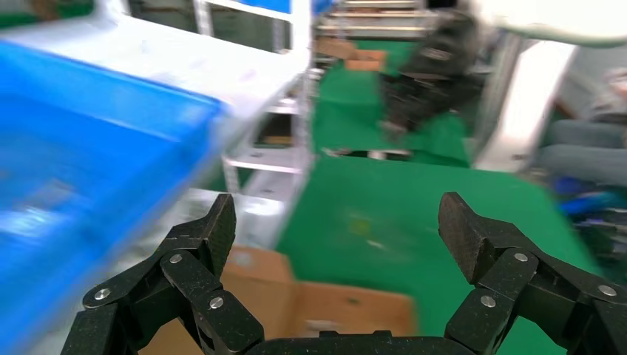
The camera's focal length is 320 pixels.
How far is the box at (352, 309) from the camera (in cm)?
48.9
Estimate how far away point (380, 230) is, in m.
0.642
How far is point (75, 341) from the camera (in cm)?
7.8
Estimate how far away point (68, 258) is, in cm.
22.0
